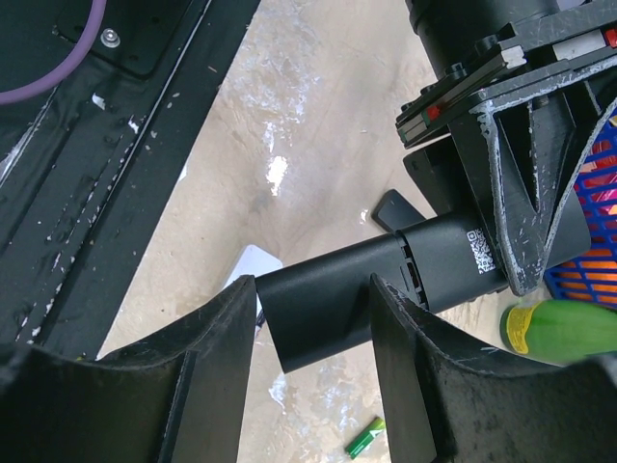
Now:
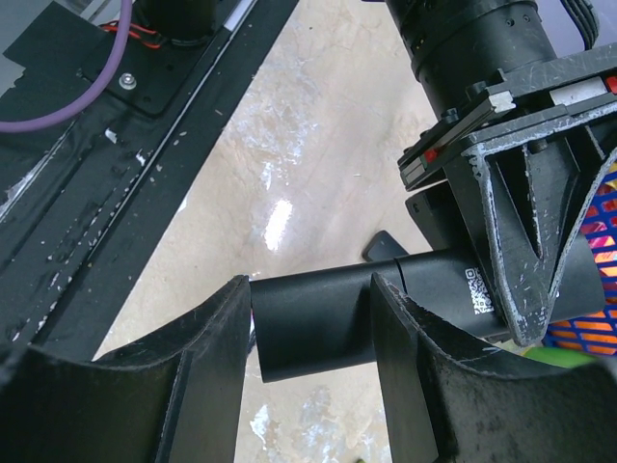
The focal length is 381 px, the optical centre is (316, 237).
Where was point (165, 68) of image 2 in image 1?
[150, 20]
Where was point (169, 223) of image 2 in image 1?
[170, 194]
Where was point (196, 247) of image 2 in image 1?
[200, 218]
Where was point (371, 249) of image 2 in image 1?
[381, 209]
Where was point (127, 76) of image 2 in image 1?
[109, 32]
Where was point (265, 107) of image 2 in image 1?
[262, 61]
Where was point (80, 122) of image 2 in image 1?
[63, 88]
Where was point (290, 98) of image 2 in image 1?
[289, 50]
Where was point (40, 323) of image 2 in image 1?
[48, 306]
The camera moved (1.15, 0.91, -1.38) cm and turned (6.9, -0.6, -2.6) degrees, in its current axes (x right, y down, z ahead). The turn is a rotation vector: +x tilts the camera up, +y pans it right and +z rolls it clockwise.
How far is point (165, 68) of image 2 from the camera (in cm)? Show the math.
Match in image 1: (150, 20)
Lens distortion: small
Without the rotation = (150, 20) rotated by (-6.9, 0.6, 2.6) degrees = (173, 71)
Disparity in x = 173 - 165 = 8 px, too small to triangulate
Estimated depth ≈ 33.6 cm
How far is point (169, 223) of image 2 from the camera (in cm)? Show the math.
Match in image 1: (170, 194)
Lens distortion: small
Without the rotation = (170, 194) rotated by (-6.9, 0.6, 2.6) degrees = (177, 234)
Disparity in y = 234 - 223 = 11 px
Pixels from centre = 234 - 237 = -3 px
Depth = (focal length * move down - pixels from centre * move ahead) / disparity = (381 * 0.91 - (-3) * (-1.38)) / 11 = (346.71 - 4.14) / 11 = 342.57 / 11 = 31.1 cm
